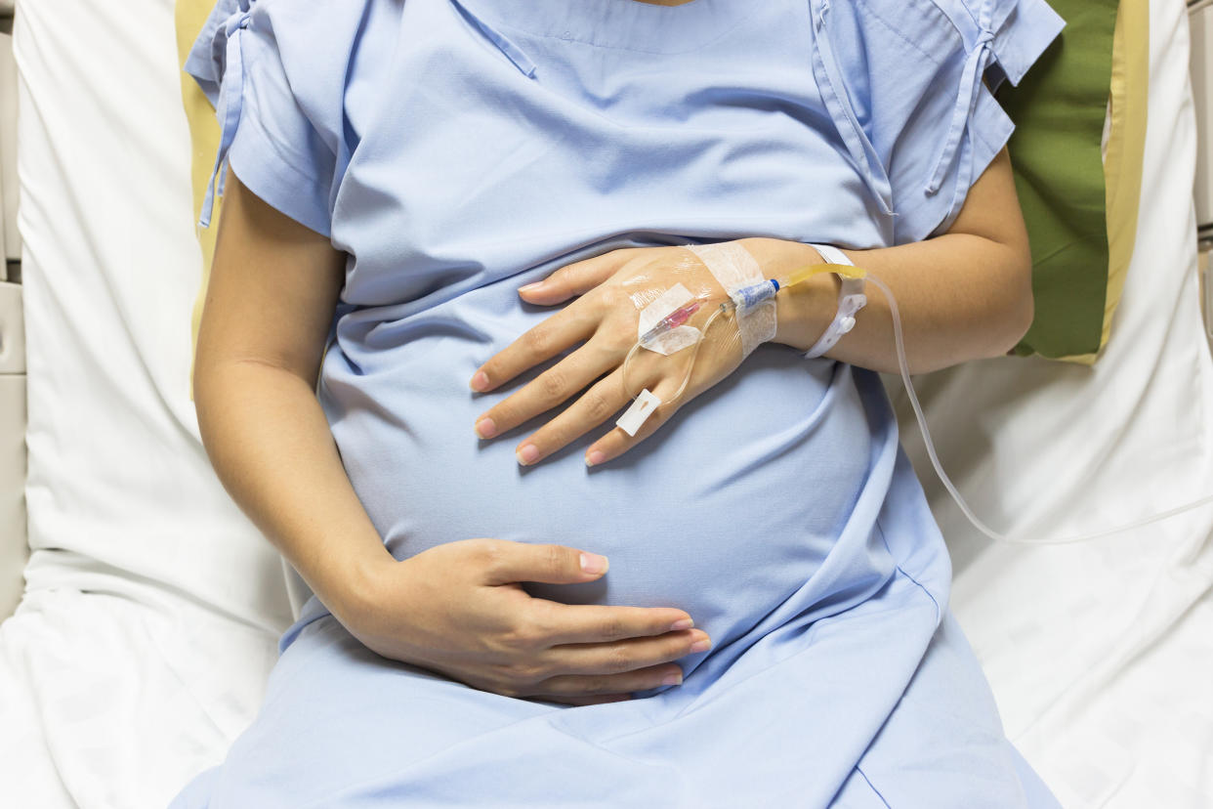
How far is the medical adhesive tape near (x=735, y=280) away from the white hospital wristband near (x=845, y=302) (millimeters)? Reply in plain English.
Roughly 74 mm.
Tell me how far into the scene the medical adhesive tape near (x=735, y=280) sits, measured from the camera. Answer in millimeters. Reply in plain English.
Its depth is about 736 mm.
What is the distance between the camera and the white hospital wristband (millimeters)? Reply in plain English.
765 mm.
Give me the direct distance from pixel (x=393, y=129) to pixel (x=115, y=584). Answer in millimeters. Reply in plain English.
roughly 464 mm
